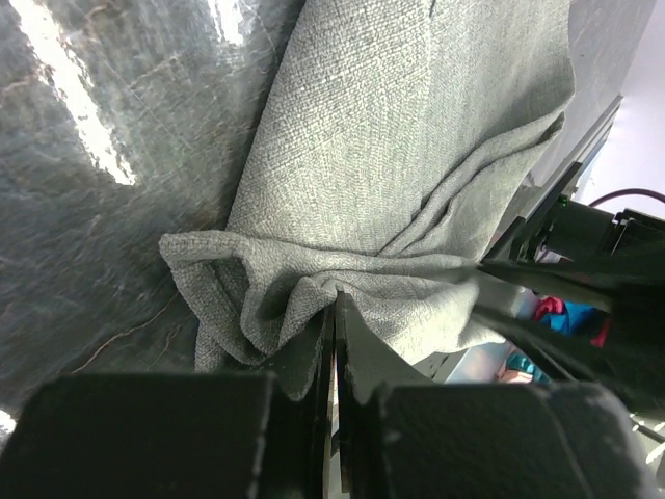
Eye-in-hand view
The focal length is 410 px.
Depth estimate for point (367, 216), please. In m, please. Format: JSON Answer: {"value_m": 0.151}
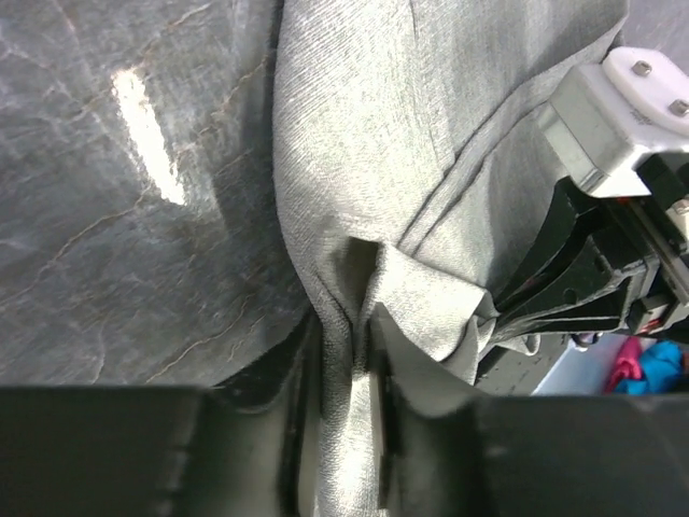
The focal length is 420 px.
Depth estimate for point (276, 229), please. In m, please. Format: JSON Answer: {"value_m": 0.145}
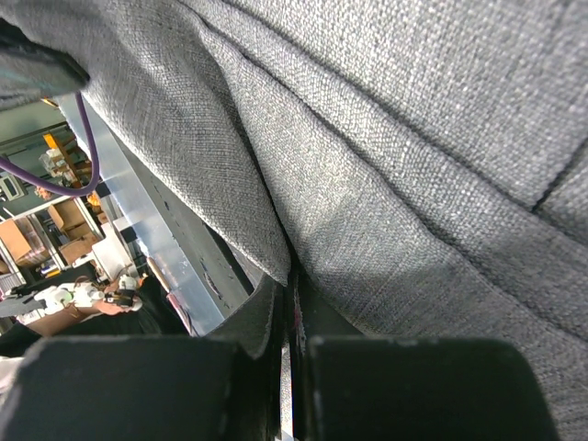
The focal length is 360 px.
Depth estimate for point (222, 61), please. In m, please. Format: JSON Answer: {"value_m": 0.104}
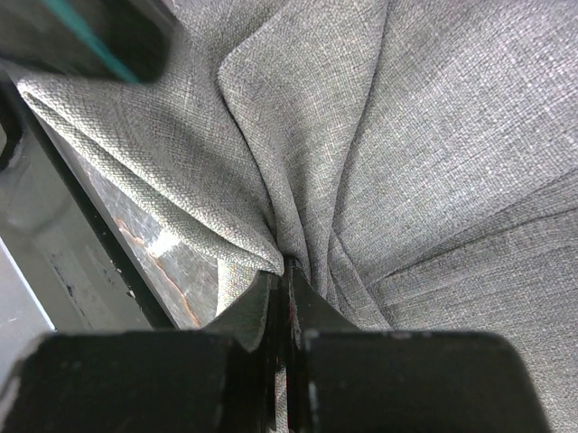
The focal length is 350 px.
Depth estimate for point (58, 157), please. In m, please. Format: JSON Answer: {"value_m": 0.230}
